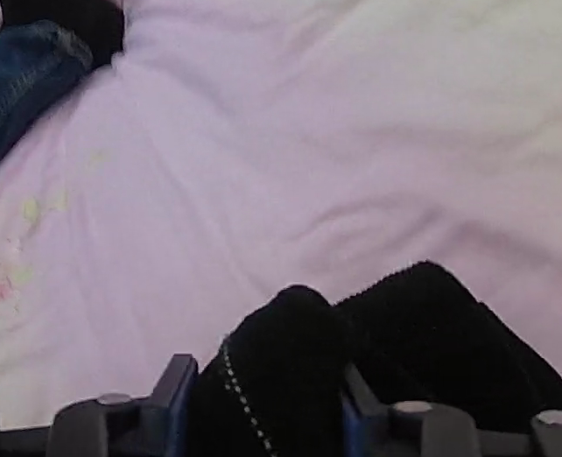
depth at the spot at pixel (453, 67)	341 millimeters
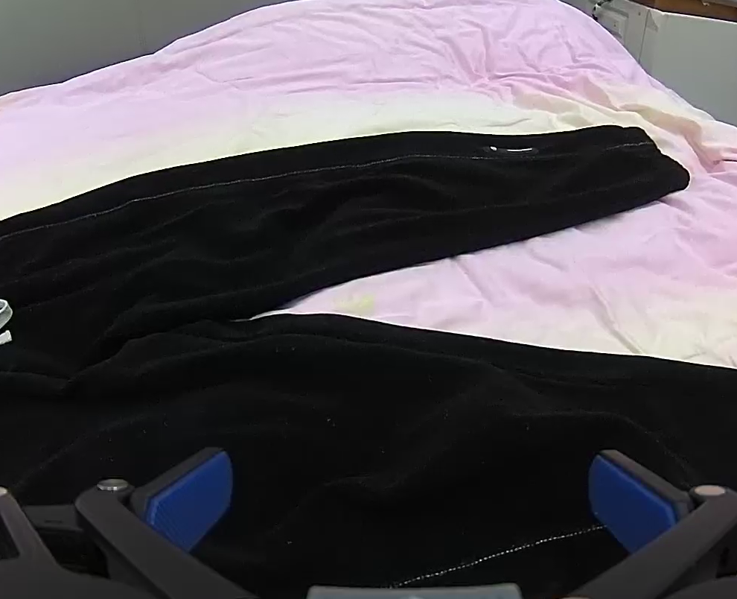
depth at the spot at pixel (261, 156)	622 millimeters
